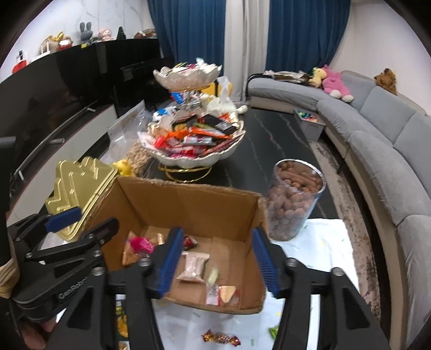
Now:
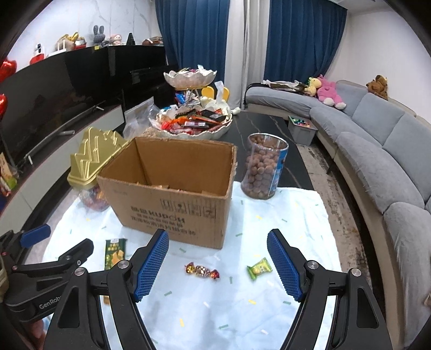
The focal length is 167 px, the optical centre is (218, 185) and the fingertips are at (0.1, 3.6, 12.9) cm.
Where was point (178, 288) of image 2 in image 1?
out of view
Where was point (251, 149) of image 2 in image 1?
[278, 186]
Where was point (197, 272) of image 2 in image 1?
[216, 340]
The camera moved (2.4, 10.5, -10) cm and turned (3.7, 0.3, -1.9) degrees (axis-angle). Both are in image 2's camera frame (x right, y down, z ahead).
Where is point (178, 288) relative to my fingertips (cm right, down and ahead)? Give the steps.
Match in image 1: out of view, so can't triangulate
Depth ≈ 24.4 cm
Right of the camera ≈ -6.8 cm
Down from the camera ≈ 18.0 cm
Offset = (right, down, depth) − fingertips = (-6.8, 18.0, 24.4) − (0.1, 3.6, 12.9) = (-6.9, 14.4, 11.5) cm
Would the fingertips close on that exact spot? no
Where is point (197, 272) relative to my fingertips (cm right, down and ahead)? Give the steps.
Match in image 1: (216, 340)
Lens distortion: too large to triangulate
Depth ≈ 26.0 cm
Right of the camera ≈ -3.5 cm
Down from the camera ≈ 15.1 cm
Offset = (right, down, depth) − fingertips = (-3.5, 15.1, 26.0) − (0.1, 3.6, 12.9) = (-3.6, 11.5, 13.1) cm
Would the fingertips close on that exact spot? no
